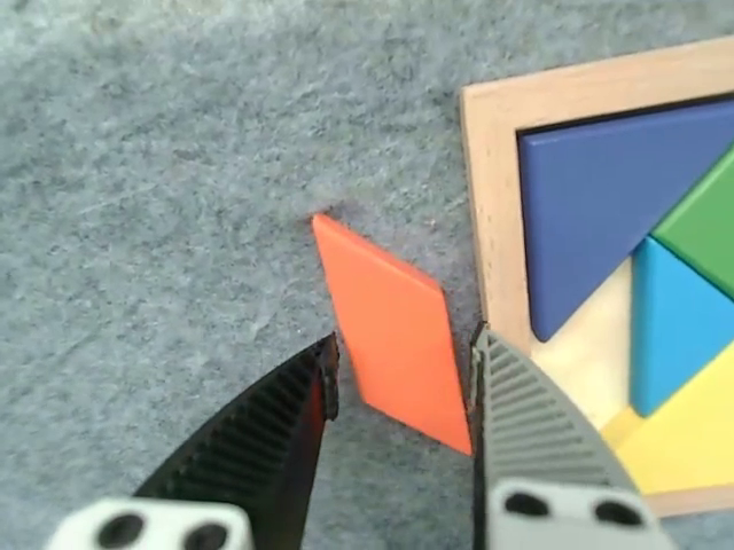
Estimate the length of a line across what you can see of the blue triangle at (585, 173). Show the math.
Actual span: about 3.2 cm
Edges: (541, 132), (648, 231)
Apparent span = sqrt((648 - 541)^2 + (231 - 132)^2) = 146 px
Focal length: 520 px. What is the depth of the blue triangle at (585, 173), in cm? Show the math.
Distance from the camera = focal length * actual span / apparent span = 520 * 3.2 / 146 = 11.4 cm
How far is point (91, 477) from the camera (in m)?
0.149
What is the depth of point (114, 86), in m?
0.110
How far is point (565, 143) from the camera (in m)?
0.104
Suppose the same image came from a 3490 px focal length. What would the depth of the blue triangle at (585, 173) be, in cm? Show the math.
Distance from the camera = focal length * actual span / apparent span = 3490 * 3.2 / 146 = 76.5 cm
